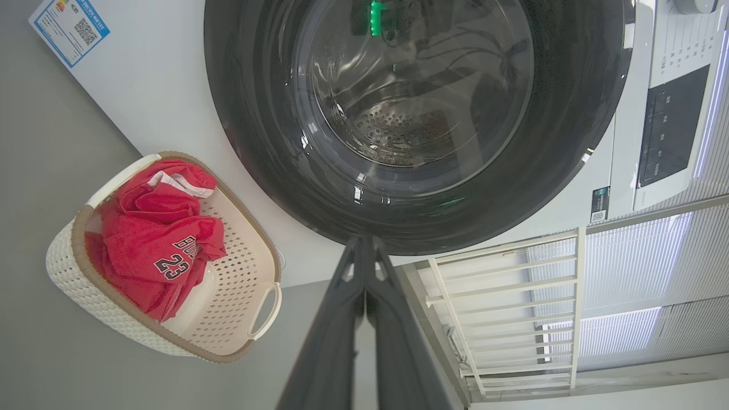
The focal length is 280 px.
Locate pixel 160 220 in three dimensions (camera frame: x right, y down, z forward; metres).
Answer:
(-0.292, 0.002, 0.377)

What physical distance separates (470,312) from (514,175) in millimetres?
1800

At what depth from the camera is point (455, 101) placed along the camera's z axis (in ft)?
1.257

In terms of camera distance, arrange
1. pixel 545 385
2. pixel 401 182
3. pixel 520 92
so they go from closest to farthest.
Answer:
pixel 520 92 < pixel 401 182 < pixel 545 385

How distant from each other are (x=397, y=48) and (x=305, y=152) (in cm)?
19.2

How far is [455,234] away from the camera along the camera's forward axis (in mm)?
449

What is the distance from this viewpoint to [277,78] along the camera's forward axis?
354 millimetres

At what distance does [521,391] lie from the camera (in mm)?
2358

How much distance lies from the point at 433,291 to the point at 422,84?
182.5 cm

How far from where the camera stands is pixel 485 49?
0.335 metres

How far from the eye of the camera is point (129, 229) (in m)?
0.358

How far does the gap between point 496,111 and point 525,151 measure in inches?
2.62

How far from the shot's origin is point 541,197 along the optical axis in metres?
0.386

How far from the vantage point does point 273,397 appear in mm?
636

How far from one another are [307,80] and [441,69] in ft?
0.604

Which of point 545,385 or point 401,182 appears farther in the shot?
point 545,385

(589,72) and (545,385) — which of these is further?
(545,385)

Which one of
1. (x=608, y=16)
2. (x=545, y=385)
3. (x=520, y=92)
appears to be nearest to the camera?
(x=608, y=16)

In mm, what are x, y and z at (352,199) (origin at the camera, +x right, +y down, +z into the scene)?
(-26, -33, 450)

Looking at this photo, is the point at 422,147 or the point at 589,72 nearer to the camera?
the point at 589,72

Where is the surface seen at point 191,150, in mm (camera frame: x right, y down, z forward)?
(-298, -116, 453)

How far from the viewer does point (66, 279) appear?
0.301 m

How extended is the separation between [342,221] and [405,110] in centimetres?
19.9
